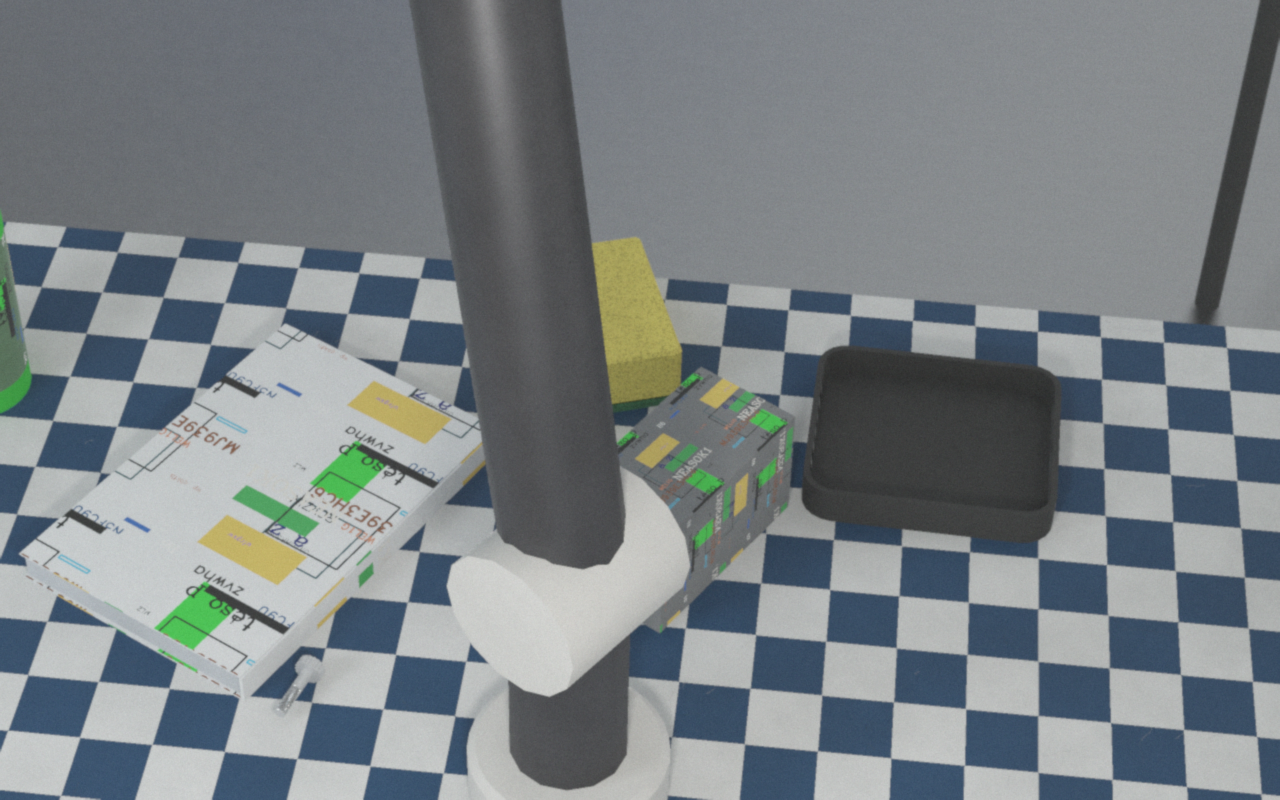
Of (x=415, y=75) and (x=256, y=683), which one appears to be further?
(x=415, y=75)

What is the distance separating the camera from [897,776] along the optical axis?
1318mm

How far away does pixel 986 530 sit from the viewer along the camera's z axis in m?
1.432

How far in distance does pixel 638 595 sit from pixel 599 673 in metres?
0.049

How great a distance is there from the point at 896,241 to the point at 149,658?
182.2cm

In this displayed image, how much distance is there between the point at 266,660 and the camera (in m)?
1.347

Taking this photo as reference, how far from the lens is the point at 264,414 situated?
1.469m

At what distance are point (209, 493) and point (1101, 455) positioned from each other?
0.489m

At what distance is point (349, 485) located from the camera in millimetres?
1431

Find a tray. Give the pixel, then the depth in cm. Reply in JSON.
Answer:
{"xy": [933, 444], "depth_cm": 148.4}

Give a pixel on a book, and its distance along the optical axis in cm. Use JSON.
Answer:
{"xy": [259, 509], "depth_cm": 141.7}

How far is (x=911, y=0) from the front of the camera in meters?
3.421

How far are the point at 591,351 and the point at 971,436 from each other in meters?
0.435

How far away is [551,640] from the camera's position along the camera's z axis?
1.163m

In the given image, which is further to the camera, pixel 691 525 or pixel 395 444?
pixel 395 444

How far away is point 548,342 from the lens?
1088mm

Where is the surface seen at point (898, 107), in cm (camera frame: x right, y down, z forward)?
(31.5, -35.6, 325.7)

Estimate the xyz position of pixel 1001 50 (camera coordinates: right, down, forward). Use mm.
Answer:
(452, -437, 3347)

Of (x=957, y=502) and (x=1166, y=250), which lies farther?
(x=1166, y=250)
